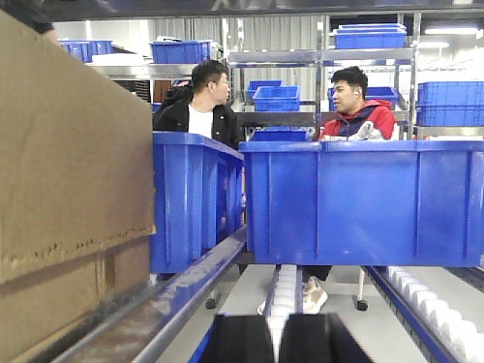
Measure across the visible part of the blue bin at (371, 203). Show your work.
Actual size ≈ 17.2 cm
Edges: (371, 141), (371, 264)
Size in pixels = 264 - 141 = 123 px
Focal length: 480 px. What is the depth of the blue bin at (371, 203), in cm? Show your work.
Depth = focal length * actual size / size in pixels = 480 * 17.2 / 123 = 67.1 cm
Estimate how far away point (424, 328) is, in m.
0.442
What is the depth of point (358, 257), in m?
0.678
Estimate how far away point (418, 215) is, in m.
0.661
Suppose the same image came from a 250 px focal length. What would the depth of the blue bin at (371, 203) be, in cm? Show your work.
Depth = focal length * actual size / size in pixels = 250 * 17.2 / 123 = 35.0 cm
